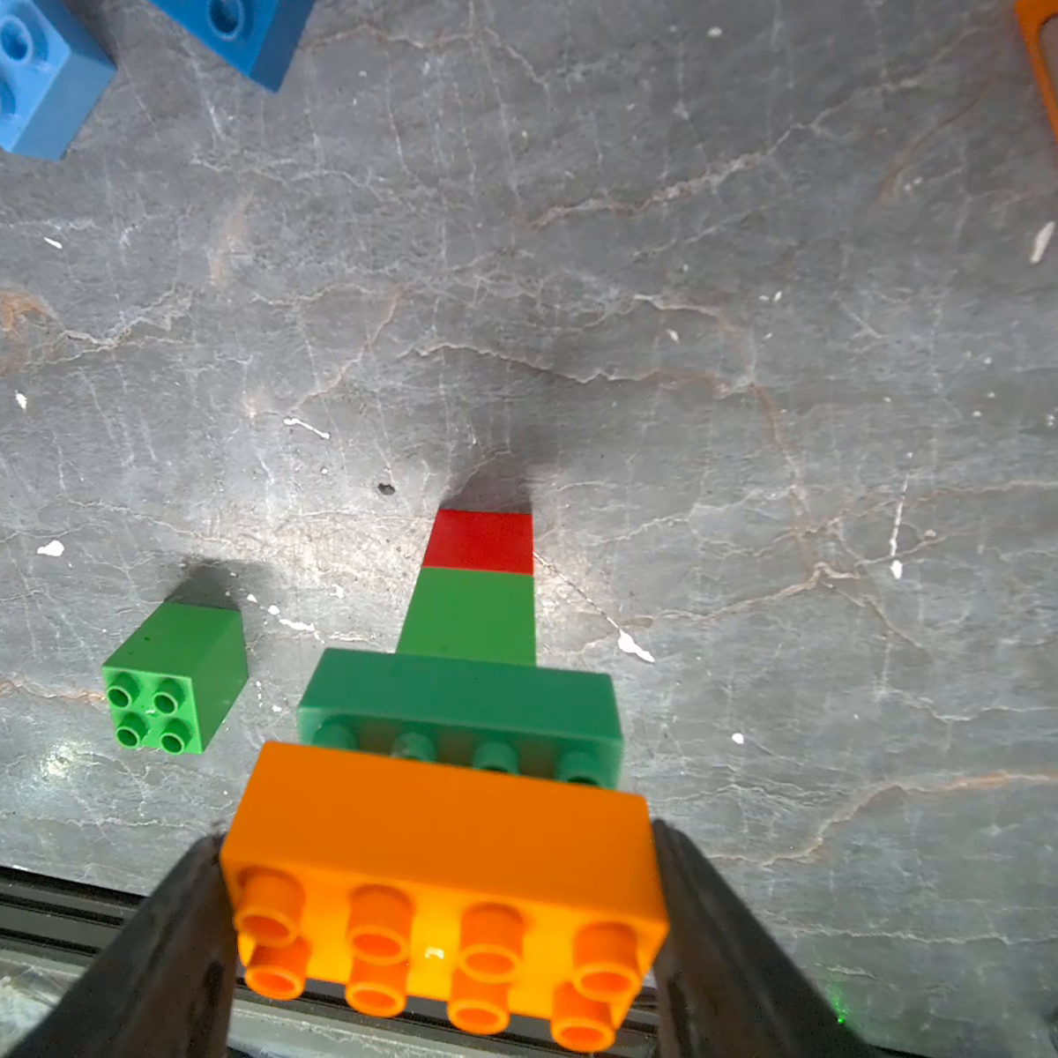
Comparing the green square studded plastic brick near column 173, row 670 with the orange brick near column 467, row 887, the nearer to the camera is the orange brick.
